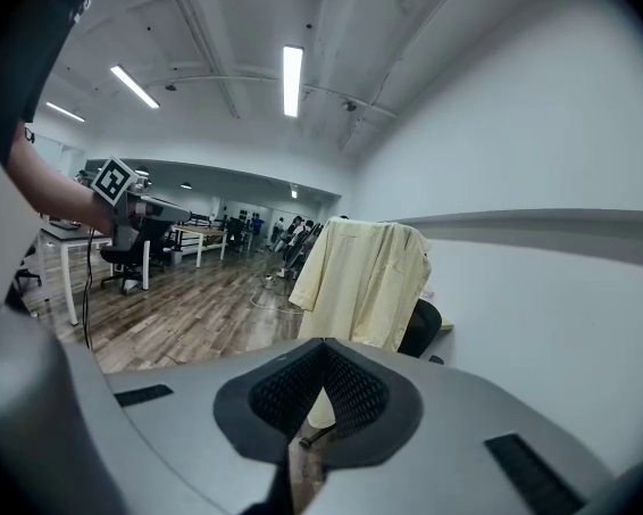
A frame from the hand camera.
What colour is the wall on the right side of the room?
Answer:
The wall on the right is white.
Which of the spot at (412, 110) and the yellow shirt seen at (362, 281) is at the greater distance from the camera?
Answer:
The spot at (412, 110).
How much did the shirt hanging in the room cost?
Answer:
The photo doesn't show what the shirt cost, so I can't tell.
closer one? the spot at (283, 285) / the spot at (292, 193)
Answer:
The spot at (283, 285).
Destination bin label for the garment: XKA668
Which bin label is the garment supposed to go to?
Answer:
Bin label XKA668
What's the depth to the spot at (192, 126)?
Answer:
2.80 m.
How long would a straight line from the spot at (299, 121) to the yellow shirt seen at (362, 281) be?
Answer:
3.77 m.
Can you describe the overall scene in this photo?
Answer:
A wide-angle view shows a large indoor room with white walls, ceiling lights and a wood-look floor, with a gripper in the foreground. A garment is draped over a chair near the right wall, and an arm with a patterned square marker near it reaches in from the left. Desks, chairs and other equipment fill the background.
